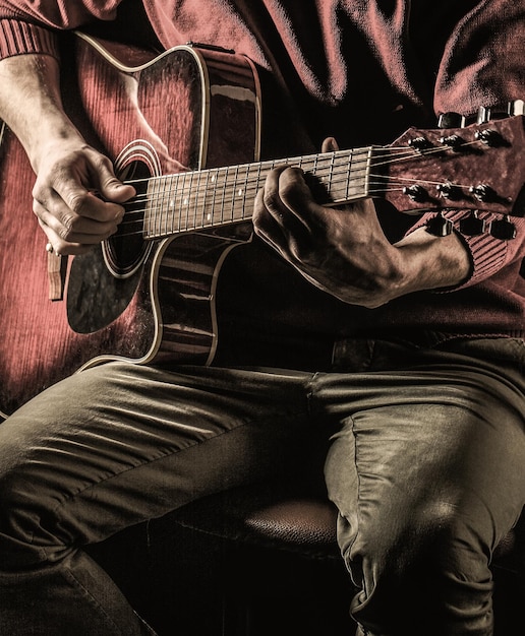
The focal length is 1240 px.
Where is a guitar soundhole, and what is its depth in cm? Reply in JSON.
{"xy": [130, 227], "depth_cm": 107.2}
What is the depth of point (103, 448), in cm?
98.3
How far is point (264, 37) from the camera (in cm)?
107.5
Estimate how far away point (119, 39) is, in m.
1.213
